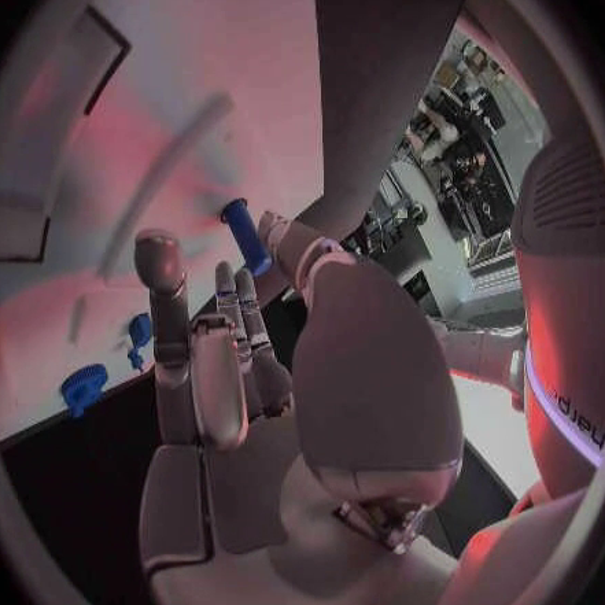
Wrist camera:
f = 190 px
distance from camera to the spot at pixel <202, 135>? A rough figure will do. Say it as you would aloud.
Six centimetres.
Check which of the spot at pixel <406, 247> and the spot at pixel <161, 195> is farther from the camera.
The spot at pixel <406, 247>.
Which is the more faraway one, the spot at pixel <340, 217> or the spot at pixel <211, 155>?
The spot at pixel <340, 217>.
Let me know the depth of the spot at pixel <227, 111>. A rough figure will do. Say it as you would aloud.
Six centimetres.
Please report the distance between the lens and the spot at pixel <200, 250>. A rough figure will do. Say it as you would aloud.
Thirteen centimetres.
Could you tell me how far apart the spot at pixel <406, 247> and the spot at pixel <200, 250> really are? A rough figure will do. Say it as you would aloud.
One hundred sixty-two centimetres.
Distance of the spot at pixel <202, 135> relative to the spot at pixel <161, 195>? A rough figure will do. Say it as you would aloud.
Three centimetres.
